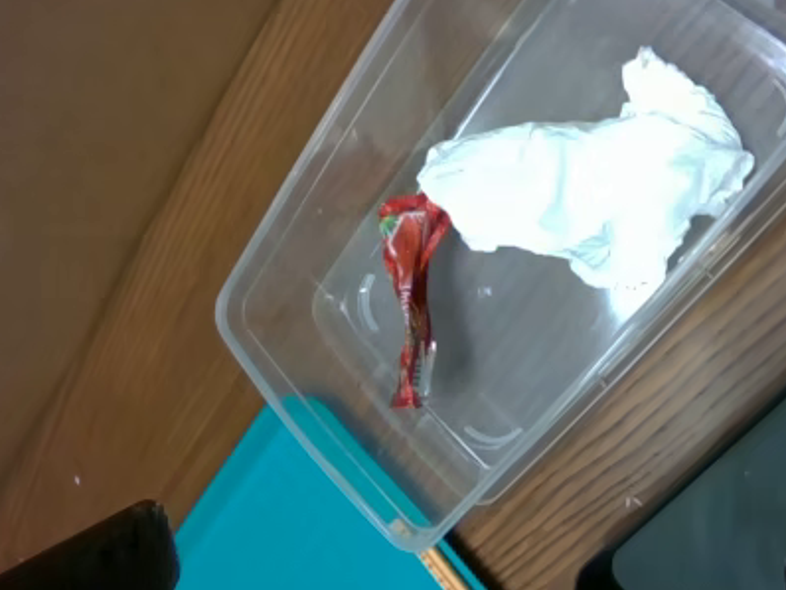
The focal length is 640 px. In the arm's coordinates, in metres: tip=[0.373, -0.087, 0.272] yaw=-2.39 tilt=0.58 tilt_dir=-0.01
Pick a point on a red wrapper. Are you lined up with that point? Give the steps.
Red wrapper: at (411, 218)
Spot straight below the gripper: (702, 347)
Error right in the picture ≈ -0.169 m
Error up in the picture ≈ 0.074 m
Picture right, in the arm's axes = (cos(yaw), sin(yaw)) = (cos(-2.39), sin(-2.39)) = (-0.731, -0.683)
Picture up, in the arm's axes = (-sin(yaw), cos(yaw)) = (0.683, -0.731)
Move = error right × picture right + error up × picture up = -0.169 × (-0.731, -0.683) + 0.074 × (0.683, -0.731) = (0.174, 0.061) m
Target = tip + move = (0.373, -0.087) + (0.174, 0.061) = (0.547, -0.026) m
Distance to move = √(0.174² + 0.061²) = 0.184 m
Lined up (within 0.02 m)? 0.184 ≥ 0.02, so no
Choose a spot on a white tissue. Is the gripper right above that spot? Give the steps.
White tissue: at (587, 194)
Spot straight below the gripper: (702, 347)
Error right in the picture ≈ -0.054 m
Error up in the picture ≈ 0.081 m
Picture right, in the arm's axes = (cos(yaw), sin(yaw)) = (cos(-2.39), sin(-2.39)) = (-0.731, -0.683)
Picture up, in the arm's axes = (-sin(yaw), cos(yaw)) = (0.683, -0.731)
Move = error right × picture right + error up × picture up = -0.054 × (-0.731, -0.683) + 0.081 × (0.683, -0.731) = (0.095, -0.022) m
Target = tip + move = (0.373, -0.087) + (0.095, -0.022) = (0.468, -0.109) m
Distance to move = √(0.095² + (-0.022)²) = 0.098 m
Lined up (within 0.02 m)? 0.098 ≥ 0.02, so no
